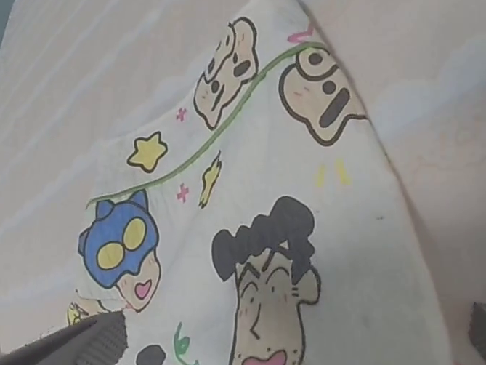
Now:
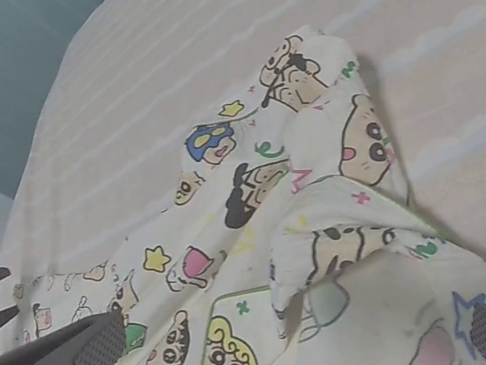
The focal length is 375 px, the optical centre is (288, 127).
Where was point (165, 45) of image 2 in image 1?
[92, 2]
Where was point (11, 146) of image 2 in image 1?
out of view
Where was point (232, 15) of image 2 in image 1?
out of view
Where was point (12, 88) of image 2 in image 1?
out of view
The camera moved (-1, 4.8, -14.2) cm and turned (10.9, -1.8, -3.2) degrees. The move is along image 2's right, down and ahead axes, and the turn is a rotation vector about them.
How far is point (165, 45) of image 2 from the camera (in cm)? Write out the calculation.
Same point in image 1: (92, 2)
Lens distortion: too large to triangulate
Estimated depth: about 53.1 cm
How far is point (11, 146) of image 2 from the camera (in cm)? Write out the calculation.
Same point in image 1: out of view, so can't triangulate
Estimated depth: about 171.7 cm
